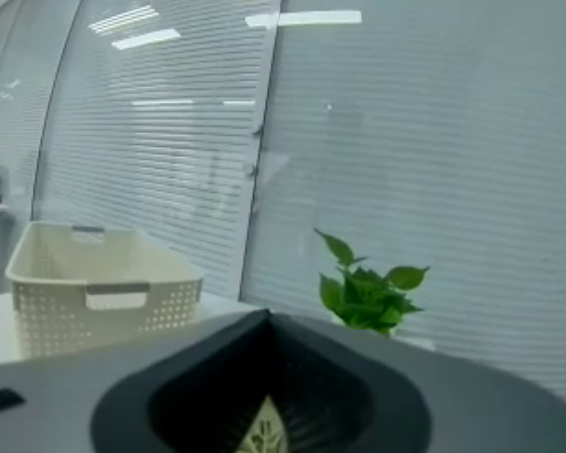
nearest pick (the basket near 106,286, point 181,11) = The basket near 106,286.
point 281,43 camera range = 639 mm.
point 402,205 camera depth = 586 mm.
line length the basket near 106,286 to point 507,302 = 741 mm.
closest to lens, point 109,142 or point 507,302 = Point 507,302.
true distance point 281,43 to point 181,11 = 417 mm.
point 447,46 depth (from camera) = 521 mm.
